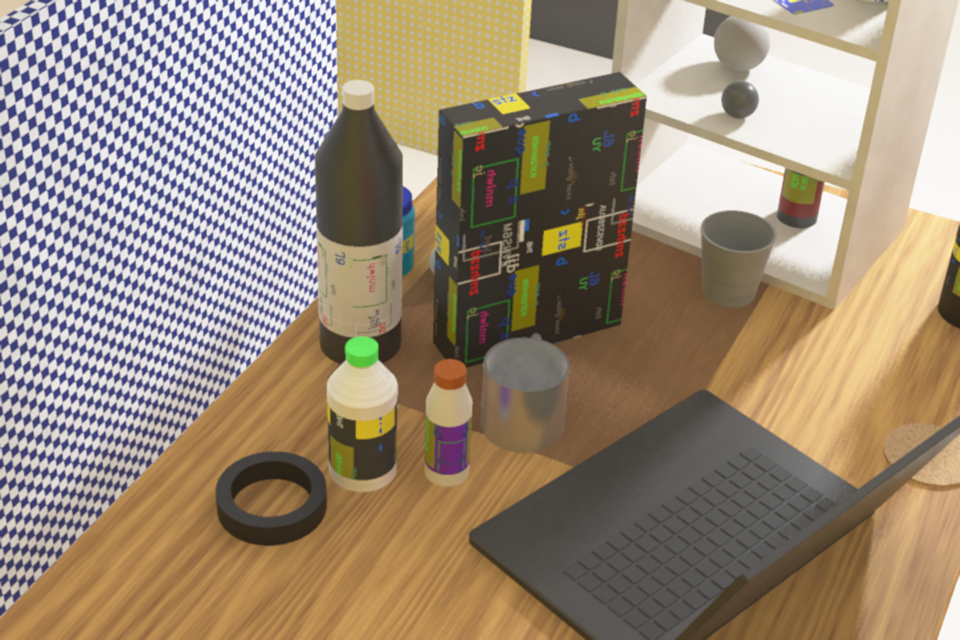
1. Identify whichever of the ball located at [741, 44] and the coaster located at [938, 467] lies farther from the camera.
ball
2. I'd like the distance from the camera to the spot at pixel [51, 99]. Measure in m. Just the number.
1.71
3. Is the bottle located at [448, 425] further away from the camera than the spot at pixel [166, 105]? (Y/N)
N
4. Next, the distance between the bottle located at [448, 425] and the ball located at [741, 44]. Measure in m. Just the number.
0.64
